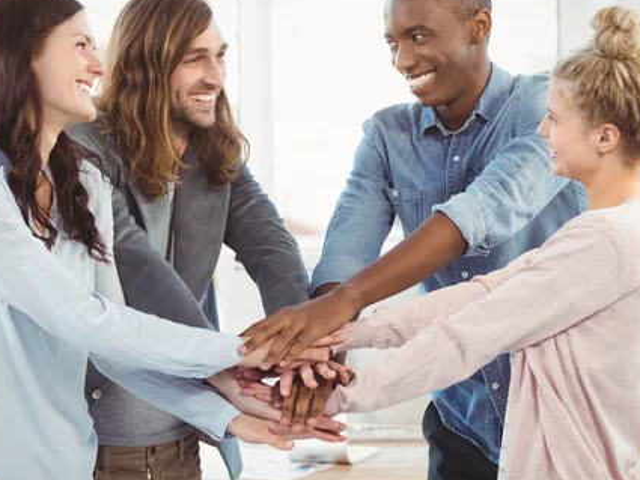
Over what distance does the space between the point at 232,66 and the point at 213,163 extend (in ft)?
7.27

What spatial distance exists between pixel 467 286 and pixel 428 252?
0.09 m

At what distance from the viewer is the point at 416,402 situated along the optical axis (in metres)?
3.48

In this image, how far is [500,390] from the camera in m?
2.06

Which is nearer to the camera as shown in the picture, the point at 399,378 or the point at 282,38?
the point at 399,378

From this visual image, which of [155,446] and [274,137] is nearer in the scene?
[155,446]

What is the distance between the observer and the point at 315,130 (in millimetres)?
4442

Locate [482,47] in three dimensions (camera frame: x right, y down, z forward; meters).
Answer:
(0.33, -0.39, 2.21)

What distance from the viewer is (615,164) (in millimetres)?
1780

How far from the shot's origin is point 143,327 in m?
1.81

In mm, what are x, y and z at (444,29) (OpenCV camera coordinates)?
(242, -409, 2135)

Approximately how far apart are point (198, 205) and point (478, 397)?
664mm

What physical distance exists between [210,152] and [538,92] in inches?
26.1

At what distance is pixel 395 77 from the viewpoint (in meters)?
4.47

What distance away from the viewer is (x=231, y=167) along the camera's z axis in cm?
222

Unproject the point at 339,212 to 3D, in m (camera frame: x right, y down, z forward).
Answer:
(0.04, -0.06, 2.31)

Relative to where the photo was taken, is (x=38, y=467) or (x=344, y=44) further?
(x=344, y=44)

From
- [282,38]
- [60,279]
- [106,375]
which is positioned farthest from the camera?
[282,38]

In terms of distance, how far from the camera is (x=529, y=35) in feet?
14.9

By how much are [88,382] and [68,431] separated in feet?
1.09

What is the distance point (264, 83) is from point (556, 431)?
2867mm

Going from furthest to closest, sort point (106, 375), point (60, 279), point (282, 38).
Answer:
point (282, 38), point (106, 375), point (60, 279)

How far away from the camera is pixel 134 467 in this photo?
6.84ft
